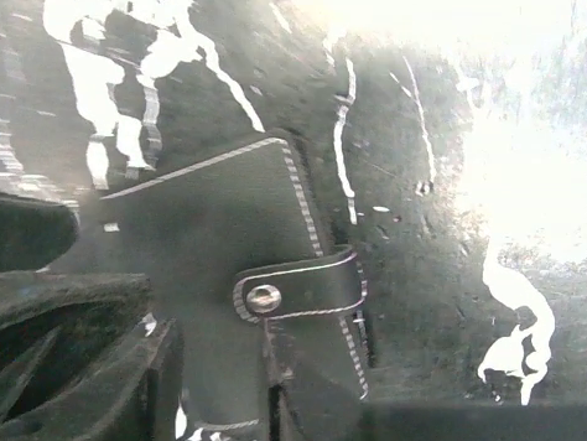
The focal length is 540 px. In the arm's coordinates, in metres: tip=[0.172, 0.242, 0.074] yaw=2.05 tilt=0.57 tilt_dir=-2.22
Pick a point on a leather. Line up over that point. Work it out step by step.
Leather: pixel (318, 284)
Spot straight below the gripper: (253, 275)
Error right in the picture ≈ 0.023 m
Error up in the picture ≈ -0.001 m
Picture right, in the arm's axes = (cos(yaw), sin(yaw)) = (cos(2.05), sin(2.05)) = (-0.461, 0.887)
Picture up, in the arm's axes = (-sin(yaw), cos(yaw)) = (-0.887, -0.461)
Move = error right · picture right + error up · picture up = 0.023 · (-0.461, 0.887) + (-0.001) · (-0.887, -0.461) = (-0.010, 0.021) m
Target = tip + move = (0.172, 0.242) + (-0.010, 0.021) = (0.162, 0.263) m
Length of the move = √((-0.010)² + 0.021²) = 0.023 m
Lined up to begin with (within 0.02 m)? 0.023 ≥ 0.02, so no
